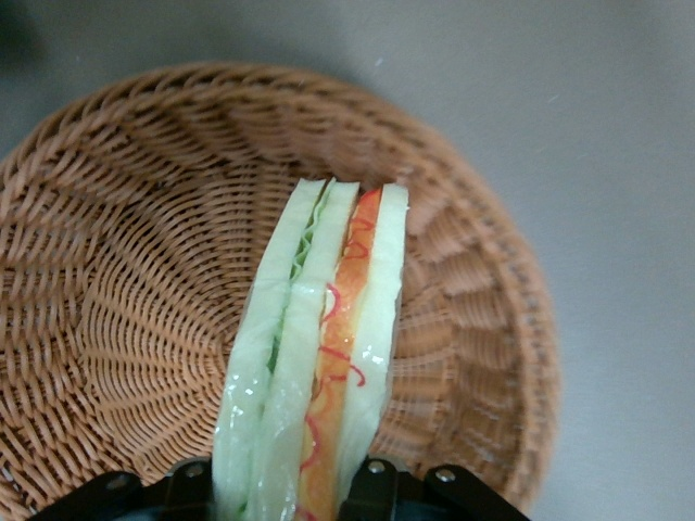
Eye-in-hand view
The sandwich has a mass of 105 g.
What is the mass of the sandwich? 105 g
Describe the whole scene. A sandwich in clear wrapping, with pale bread, a green leafy layer and an orange filling marked with red squiggles, is between two black gripper fingers. Beneath it is a round brown woven basket resting on a plain grey surface.
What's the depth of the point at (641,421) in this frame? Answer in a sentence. It's about 23.8 centimeters away.
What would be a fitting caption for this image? A robot gripper with a wrapped sandwich over a wicker basket.
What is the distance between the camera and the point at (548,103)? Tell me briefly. Around 21.4 centimeters.
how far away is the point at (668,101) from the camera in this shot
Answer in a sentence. The depth is 20.9 centimeters.
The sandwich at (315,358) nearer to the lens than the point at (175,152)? Yep
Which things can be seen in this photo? A wrapped sandwich, a round woven basket, a grey surface and two black gripper fingers.
